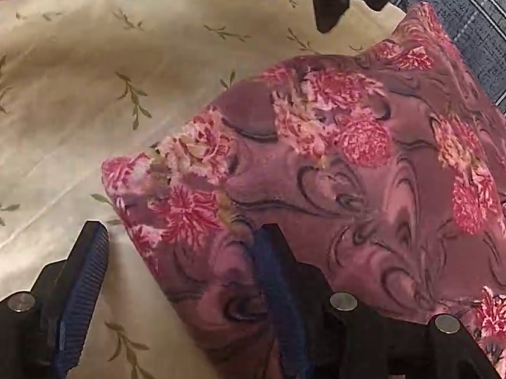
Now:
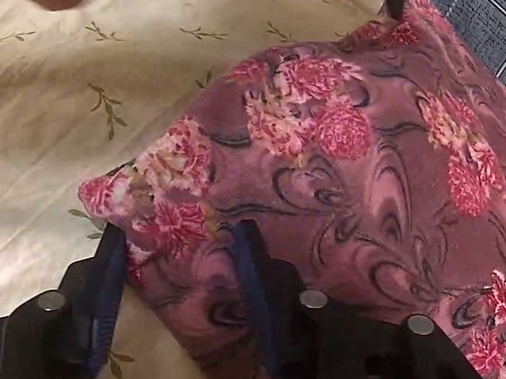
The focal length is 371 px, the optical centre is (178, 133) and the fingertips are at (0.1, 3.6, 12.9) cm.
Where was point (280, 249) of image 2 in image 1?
[300, 249]
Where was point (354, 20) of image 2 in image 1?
[370, 37]
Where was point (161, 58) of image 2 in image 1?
[186, 53]
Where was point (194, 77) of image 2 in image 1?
[218, 76]
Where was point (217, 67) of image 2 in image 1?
[240, 68]
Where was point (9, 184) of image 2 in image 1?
[33, 165]
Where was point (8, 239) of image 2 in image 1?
[29, 220]
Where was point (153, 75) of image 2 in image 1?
[178, 69]
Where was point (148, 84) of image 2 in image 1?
[174, 78]
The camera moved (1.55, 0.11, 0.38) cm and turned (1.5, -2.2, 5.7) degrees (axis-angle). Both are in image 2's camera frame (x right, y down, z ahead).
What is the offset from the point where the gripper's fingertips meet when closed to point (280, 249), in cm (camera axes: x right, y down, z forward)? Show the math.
Match in image 1: (300, 249)
Lens distortion: too large to triangulate
Depth: about 12.0 cm
Right of the camera: about 3.5 cm
Down from the camera: about 4.0 cm
Offset = (right, down, depth) - fingertips = (3.5, 4.0, 12.0) - (0.1, 3.6, 12.9) = (3.4, 0.4, -0.9) cm
Would closing now pinch that exact spot? maybe
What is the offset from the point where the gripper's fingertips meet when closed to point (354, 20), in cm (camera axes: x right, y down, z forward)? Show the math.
Match in image 1: (370, 37)
Lens distortion: too large to triangulate
Depth: about 22.6 cm
Right of the camera: about 12.1 cm
Down from the camera: about -7.7 cm
Offset = (right, down, depth) - fingertips = (12.1, -7.7, 22.6) - (0.1, 3.6, 12.9) = (12.0, -11.3, 9.7) cm
Would closing now pinch that exact spot? no
